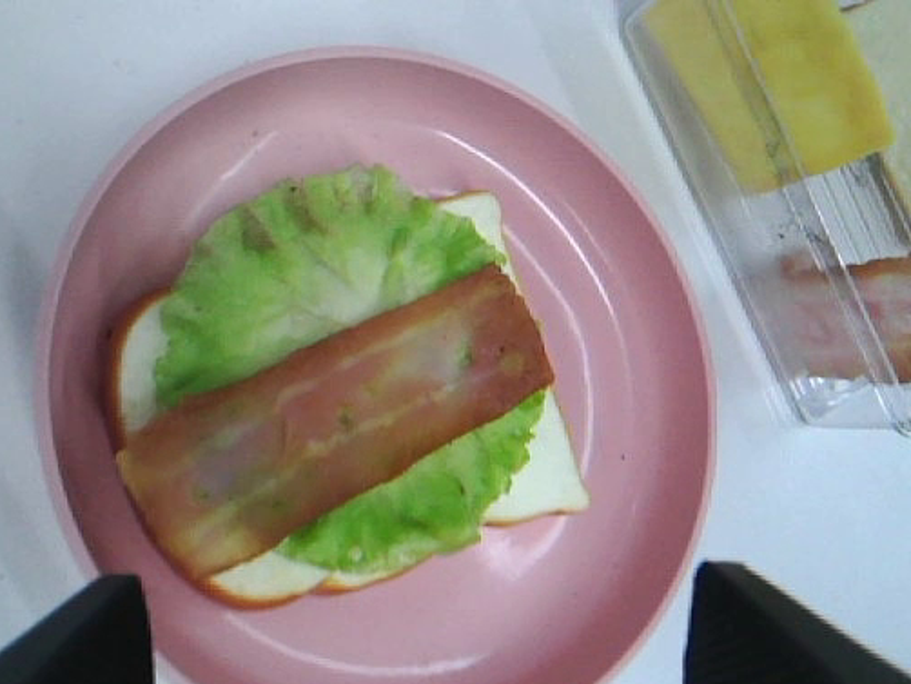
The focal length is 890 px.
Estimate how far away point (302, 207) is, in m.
0.253
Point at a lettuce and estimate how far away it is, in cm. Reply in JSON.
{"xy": [334, 249], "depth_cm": 25.7}
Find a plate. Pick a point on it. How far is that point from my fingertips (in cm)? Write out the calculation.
Where the fingertips would meet: at (413, 631), depth ≈ 12.1 cm
Plate: at (460, 654), depth ≈ 28.1 cm
Forward = object depth - fingertip depth = 28.1 - 12.1 = 16.0 cm
Right of the fingertips ≈ 1.4 cm
Down from the fingertips ≈ 4.9 cm
Straight-line distance = sqrt(forward^2 + right^2 + down^2) = sqrt(16.0^2 + 1.4^2 + 4.9^2) = 16.8 cm
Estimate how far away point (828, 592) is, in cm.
35.5
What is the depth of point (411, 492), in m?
0.259
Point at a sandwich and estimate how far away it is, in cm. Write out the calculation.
Location: (331, 403)
Edges: (116, 449), (532, 317)
Size in the image = sqrt((532 - 116)^2 + (449 - 317)^2) = 436 px
Physical size ≈ 12.5 cm
Distance from the camera = focal length * physical size / size in the image = 890 * 12.5 / 436 = 25.5 cm
